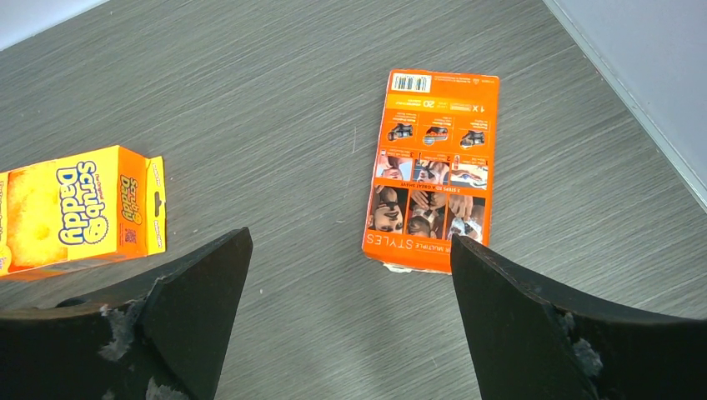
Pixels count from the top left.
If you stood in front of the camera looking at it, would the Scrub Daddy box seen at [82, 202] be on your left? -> no
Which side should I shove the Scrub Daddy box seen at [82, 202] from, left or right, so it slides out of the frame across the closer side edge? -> right
